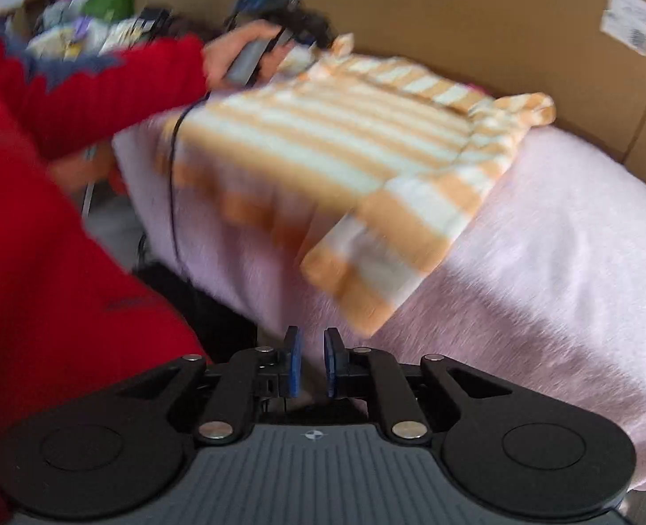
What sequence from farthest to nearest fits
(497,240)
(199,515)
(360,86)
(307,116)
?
(360,86), (307,116), (497,240), (199,515)

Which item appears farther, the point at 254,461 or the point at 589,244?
the point at 589,244

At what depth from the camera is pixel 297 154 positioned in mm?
233

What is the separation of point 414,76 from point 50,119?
49.9 centimetres

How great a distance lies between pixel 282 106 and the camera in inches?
12.42

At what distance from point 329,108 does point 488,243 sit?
216 millimetres

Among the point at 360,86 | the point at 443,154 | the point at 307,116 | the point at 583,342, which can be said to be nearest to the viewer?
the point at 583,342

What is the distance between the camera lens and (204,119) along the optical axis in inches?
11.71

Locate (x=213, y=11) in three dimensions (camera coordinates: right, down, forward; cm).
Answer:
(-32.3, -74.7, 73.8)

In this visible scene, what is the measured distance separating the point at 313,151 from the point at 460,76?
0.405 meters

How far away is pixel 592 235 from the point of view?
0.636 ft

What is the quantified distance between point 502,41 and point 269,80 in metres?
0.367

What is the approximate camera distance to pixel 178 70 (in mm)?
313

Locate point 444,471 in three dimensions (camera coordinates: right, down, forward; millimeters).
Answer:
(21, 37, 47)

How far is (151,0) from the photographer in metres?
0.862

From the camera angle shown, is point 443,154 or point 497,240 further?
point 443,154

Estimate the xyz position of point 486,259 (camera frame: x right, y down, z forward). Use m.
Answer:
(0.090, -0.001, 0.167)

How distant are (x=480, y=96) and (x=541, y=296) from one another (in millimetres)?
389

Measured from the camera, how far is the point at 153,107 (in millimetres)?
317

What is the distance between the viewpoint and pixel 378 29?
491 mm

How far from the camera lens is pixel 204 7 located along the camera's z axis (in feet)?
2.455

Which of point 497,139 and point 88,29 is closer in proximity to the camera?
point 497,139

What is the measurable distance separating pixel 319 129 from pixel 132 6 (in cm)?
141.8
